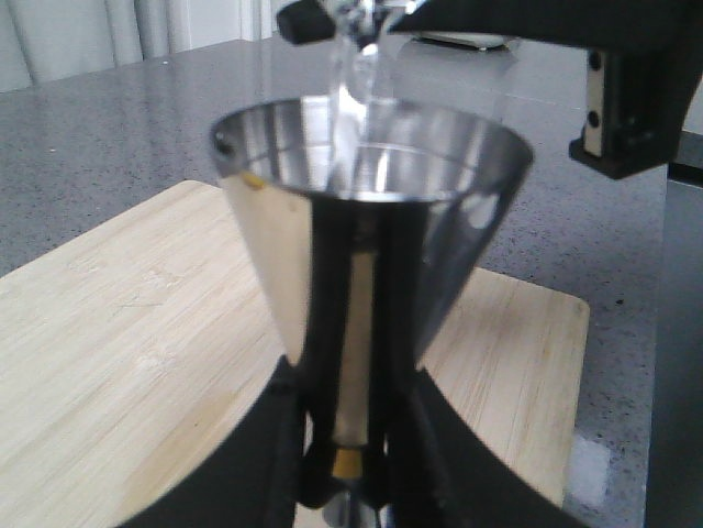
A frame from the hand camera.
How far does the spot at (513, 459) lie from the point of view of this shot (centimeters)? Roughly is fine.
Roughly 21 centimeters.

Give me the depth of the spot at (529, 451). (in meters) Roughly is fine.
Depth: 0.21 meters.

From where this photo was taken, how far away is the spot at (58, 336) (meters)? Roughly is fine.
Maybe 0.25 meters.

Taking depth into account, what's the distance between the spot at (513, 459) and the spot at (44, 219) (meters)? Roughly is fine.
About 0.32 meters, straight-line.

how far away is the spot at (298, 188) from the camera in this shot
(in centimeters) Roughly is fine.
The depth is 6 centimeters.

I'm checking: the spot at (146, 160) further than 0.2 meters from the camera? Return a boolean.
True

